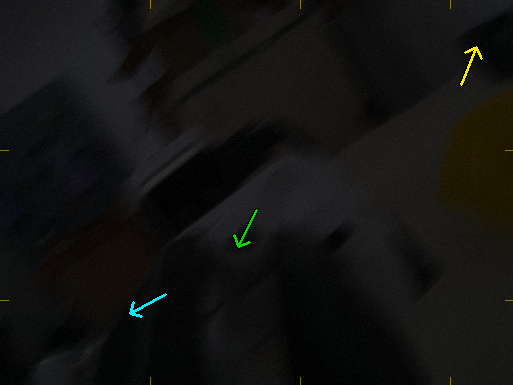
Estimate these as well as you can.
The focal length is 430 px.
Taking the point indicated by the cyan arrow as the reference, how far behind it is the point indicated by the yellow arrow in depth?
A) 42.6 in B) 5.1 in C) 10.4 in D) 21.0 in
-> D)
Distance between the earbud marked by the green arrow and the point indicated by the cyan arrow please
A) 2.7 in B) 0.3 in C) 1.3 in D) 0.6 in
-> C)
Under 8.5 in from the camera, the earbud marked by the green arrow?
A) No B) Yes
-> B)
